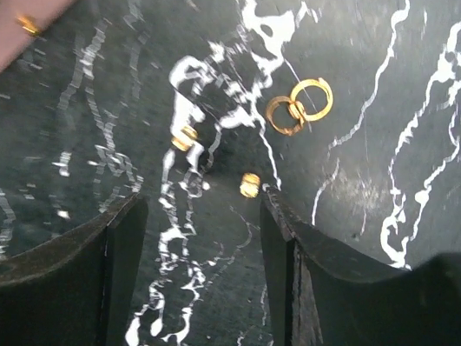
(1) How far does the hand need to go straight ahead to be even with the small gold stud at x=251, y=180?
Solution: The small gold stud at x=251, y=180 is 4.9 cm ahead.
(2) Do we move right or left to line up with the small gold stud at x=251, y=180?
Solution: Right.
